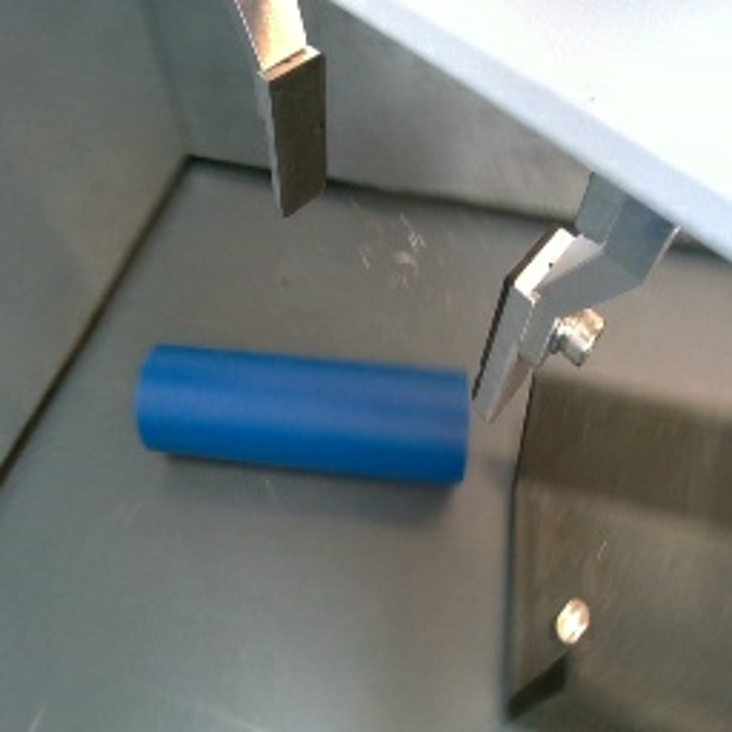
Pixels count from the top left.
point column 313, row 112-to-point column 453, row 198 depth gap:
0.157m
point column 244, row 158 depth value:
0.330m
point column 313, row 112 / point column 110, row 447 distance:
0.172m
